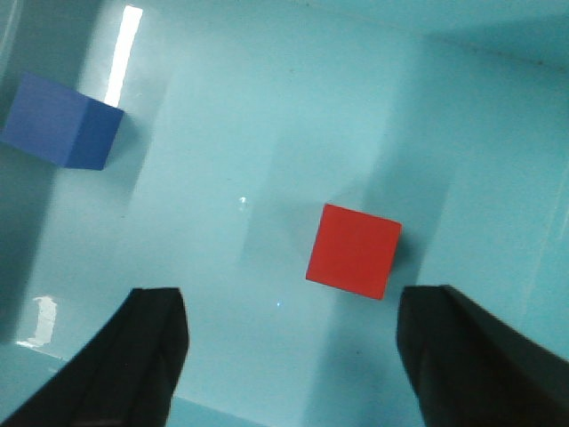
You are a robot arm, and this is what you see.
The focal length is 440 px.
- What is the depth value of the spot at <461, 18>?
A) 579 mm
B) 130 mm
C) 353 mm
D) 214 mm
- D
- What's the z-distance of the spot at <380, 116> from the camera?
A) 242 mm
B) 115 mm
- A
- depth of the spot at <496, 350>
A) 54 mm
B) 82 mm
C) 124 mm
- B
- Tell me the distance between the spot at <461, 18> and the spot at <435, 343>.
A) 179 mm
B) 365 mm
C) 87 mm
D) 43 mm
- A
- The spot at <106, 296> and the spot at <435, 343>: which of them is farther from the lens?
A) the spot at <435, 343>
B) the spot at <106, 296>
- B
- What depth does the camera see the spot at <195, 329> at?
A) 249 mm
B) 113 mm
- A
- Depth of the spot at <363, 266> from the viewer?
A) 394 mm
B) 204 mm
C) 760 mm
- B
